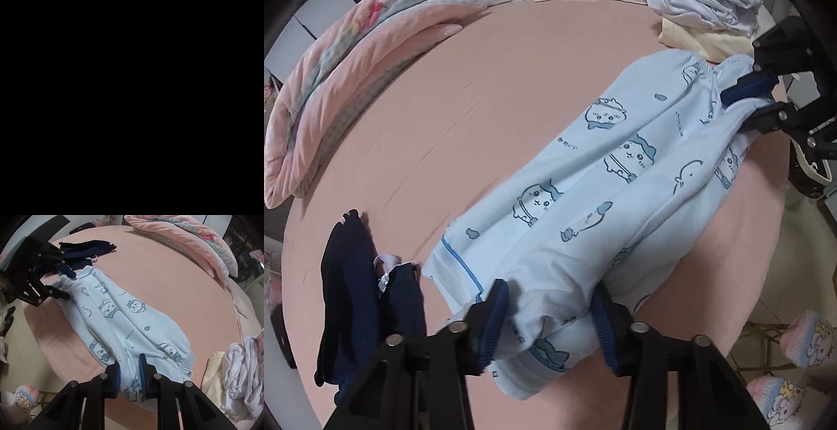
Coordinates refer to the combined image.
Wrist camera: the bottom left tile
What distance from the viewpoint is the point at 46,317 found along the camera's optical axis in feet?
0.56

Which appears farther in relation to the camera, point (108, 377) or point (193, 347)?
point (193, 347)

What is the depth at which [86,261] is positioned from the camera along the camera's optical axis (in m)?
0.27

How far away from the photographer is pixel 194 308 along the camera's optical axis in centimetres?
25.7

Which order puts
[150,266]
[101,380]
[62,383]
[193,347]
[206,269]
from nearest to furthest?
[101,380] < [62,383] < [193,347] < [150,266] < [206,269]

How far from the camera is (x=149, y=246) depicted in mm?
451

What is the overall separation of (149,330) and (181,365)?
0.261 feet

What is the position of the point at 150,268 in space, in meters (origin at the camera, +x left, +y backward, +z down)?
(-0.066, -0.311, -0.219)

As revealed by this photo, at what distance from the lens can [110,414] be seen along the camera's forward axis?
0.12m

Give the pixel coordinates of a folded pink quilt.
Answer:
(189, 243)

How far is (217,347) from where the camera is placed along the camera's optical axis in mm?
213

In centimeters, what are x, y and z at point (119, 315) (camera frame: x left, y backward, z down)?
(2.2, -17.2, -2.5)

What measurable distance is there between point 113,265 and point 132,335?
265 mm

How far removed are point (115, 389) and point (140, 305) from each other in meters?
0.16

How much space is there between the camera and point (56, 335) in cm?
16.1

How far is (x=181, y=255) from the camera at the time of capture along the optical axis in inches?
19.00

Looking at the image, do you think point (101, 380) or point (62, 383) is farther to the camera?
point (62, 383)

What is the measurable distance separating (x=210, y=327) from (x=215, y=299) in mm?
203
